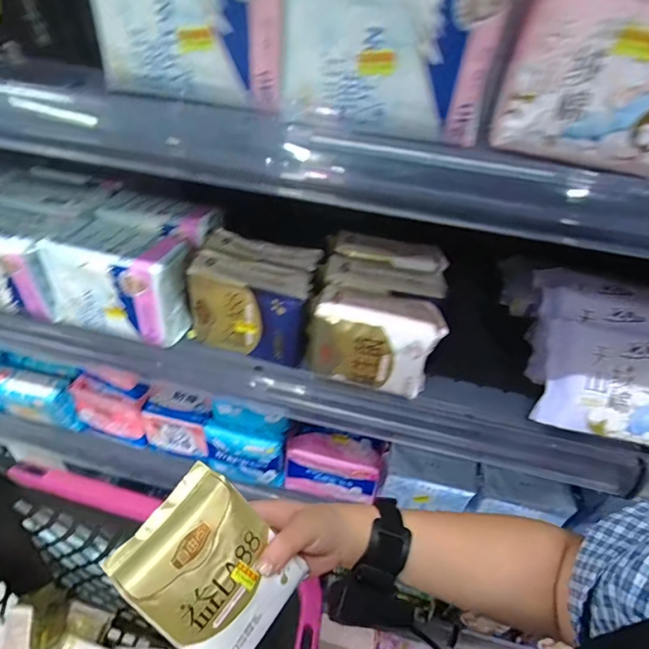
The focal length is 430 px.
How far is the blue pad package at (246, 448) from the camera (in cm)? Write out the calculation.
Endpoints: (245, 406), (245, 483)
Real span ≈ 10.1 cm
Span in pixels = 483 - 406 = 77 px
Distance = focal length * real span / span in pixels = 430 * 10.1 / 77 = 56.4 cm
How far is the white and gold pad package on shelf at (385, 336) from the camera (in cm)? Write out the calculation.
Endpoints: (317, 298), (448, 333)
Real span ≈ 12.8 cm
Span in pixels = sqrt((448 - 317)^2 + (333 - 298)^2) = 136 px
Distance = focal length * real span / span in pixels = 430 * 12.8 / 136 = 40.5 cm
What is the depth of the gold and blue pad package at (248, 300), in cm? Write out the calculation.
Endpoints: (187, 293), (306, 322)
Real span ≈ 12.2 cm
Span in pixels = sqrt((306 - 187)^2 + (322 - 293)^2) = 122 px
Distance = focal length * real span / span in pixels = 430 * 12.2 / 122 = 43.0 cm
